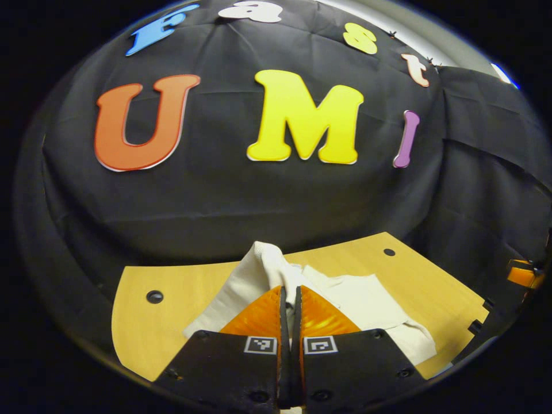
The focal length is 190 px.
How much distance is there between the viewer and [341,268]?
555mm

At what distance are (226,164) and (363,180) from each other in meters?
0.486

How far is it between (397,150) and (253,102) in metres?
0.601

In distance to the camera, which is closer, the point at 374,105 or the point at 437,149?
the point at 374,105

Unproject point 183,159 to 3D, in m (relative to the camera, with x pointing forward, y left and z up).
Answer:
(0.422, 0.242, 0.139)

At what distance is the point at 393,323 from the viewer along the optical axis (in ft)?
1.006

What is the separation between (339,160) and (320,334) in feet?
1.890

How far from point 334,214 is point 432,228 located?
0.707m

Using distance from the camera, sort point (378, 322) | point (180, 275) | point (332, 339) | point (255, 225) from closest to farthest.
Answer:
point (332, 339) → point (378, 322) → point (180, 275) → point (255, 225)

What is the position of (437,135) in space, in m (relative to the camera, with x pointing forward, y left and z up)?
(0.659, -0.892, 0.473)

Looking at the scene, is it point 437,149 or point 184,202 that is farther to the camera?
point 437,149

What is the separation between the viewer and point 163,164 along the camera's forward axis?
408 millimetres

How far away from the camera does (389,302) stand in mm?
388

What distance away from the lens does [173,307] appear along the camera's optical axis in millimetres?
327

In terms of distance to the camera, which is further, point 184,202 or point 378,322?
point 184,202

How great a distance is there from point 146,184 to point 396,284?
0.834 m

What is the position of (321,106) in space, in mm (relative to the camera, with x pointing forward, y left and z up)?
(458, -127, 339)

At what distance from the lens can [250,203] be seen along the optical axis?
537 mm

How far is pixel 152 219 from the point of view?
45.4 centimetres

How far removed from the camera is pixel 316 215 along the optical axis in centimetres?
62.7

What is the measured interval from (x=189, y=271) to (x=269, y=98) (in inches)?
23.25

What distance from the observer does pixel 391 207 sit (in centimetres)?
75.6

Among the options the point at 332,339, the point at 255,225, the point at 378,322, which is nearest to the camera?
the point at 332,339
